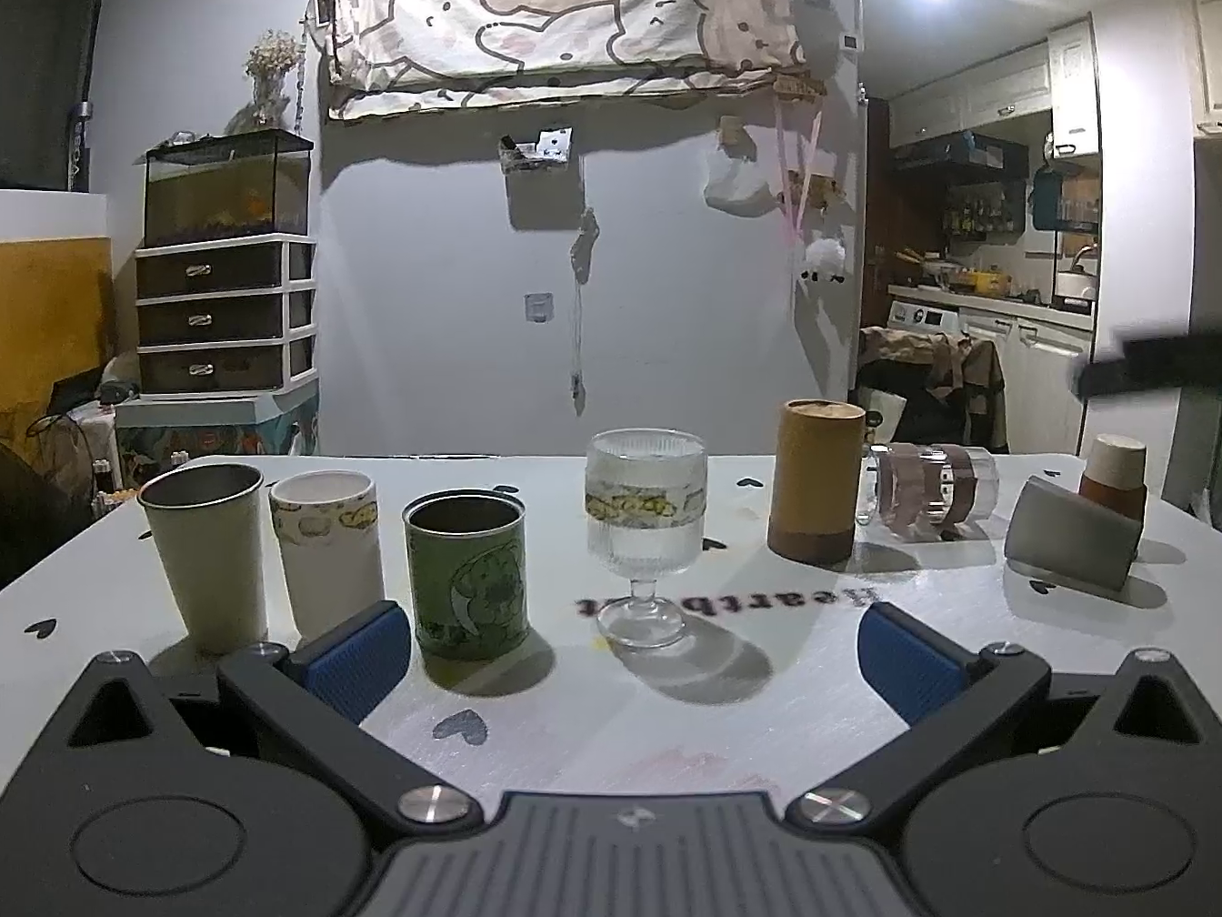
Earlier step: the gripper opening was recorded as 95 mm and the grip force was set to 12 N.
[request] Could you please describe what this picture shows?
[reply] A gripper faces a white table holding several cups, a stemmed glass and a brown cylinder, with a drawer unit, a fish tank and a kitchen area in the background.
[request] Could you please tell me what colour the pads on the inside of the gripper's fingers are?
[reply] The pads are blue.
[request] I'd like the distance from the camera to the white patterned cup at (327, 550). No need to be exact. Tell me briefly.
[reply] 341 mm, roughly.
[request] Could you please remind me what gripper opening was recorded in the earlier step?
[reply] It was 95 mm.
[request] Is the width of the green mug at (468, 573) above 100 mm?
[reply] no
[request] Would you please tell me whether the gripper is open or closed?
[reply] The gripper is open.
